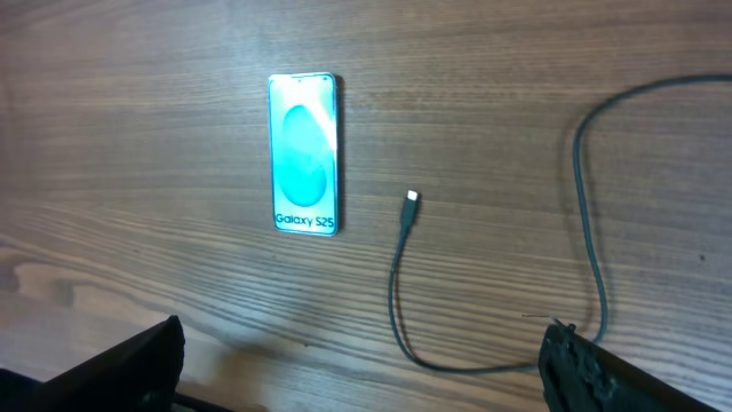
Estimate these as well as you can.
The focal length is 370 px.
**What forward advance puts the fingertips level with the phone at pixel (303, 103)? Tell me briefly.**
0.274 m ahead.

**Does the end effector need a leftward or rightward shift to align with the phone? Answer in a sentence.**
That's left.

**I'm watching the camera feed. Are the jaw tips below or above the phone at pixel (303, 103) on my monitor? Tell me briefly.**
In the camera image, the jaw tips are below the phone at pixel (303, 103).

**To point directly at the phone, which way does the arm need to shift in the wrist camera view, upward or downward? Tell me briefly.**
Up, as the camera sees it.

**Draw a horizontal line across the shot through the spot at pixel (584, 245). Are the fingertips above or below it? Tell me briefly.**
The fingertips appear below the spot at pixel (584, 245) in the shot.

